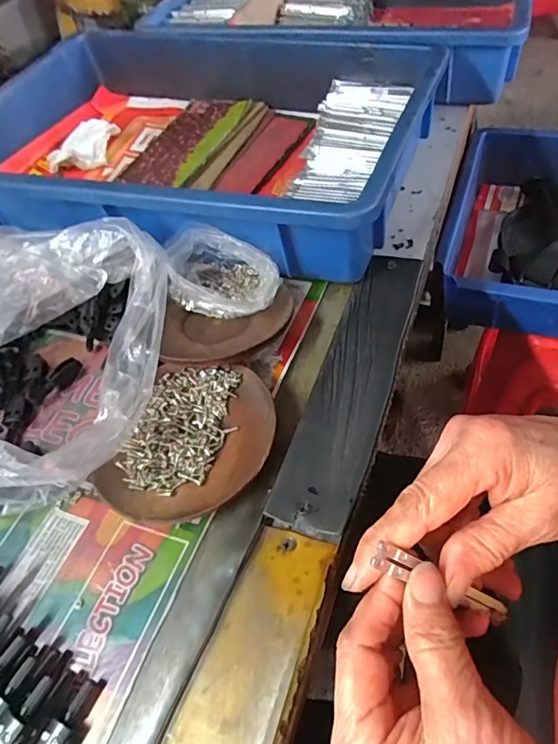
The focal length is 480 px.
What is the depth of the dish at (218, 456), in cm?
30.3
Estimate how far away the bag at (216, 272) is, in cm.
36.3
